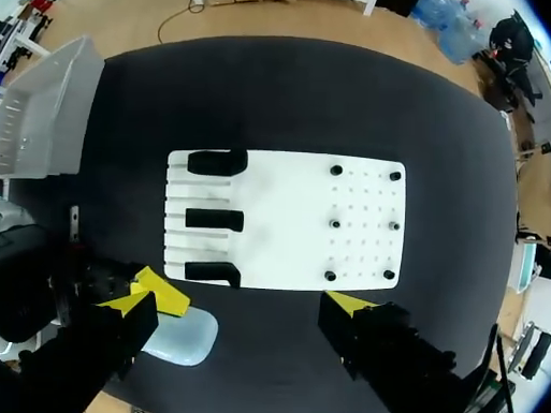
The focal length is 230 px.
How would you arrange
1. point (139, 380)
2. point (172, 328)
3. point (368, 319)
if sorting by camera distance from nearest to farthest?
point (368, 319), point (172, 328), point (139, 380)

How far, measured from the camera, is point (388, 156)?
260 millimetres

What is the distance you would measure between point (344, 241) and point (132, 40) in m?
1.761

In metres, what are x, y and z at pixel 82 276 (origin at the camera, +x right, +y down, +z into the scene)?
(-0.134, 0.049, 0.111)

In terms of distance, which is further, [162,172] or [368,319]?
[162,172]

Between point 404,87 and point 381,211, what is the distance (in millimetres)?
192

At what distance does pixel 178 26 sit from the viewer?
1.025m

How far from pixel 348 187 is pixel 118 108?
339 millimetres

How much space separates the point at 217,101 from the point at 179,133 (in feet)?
0.207

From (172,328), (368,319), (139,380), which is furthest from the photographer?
(139,380)

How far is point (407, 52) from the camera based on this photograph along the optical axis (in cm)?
104.1

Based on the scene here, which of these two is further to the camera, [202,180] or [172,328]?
[202,180]

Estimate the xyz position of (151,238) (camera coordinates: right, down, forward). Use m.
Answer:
(-0.156, 0.041, 0.256)

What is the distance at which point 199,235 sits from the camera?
9.84 inches

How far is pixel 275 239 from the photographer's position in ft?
0.826

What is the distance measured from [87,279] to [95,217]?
0.649 feet

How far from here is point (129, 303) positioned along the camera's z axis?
7.4cm

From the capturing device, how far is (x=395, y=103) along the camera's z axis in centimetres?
26.2

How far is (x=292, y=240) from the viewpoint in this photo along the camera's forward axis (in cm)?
25.2

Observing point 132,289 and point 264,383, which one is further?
point 264,383

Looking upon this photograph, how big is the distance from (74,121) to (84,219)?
155mm

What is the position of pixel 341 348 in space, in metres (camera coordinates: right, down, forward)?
(0.029, 0.057, 0.077)

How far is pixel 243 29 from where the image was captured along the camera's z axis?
103.3cm
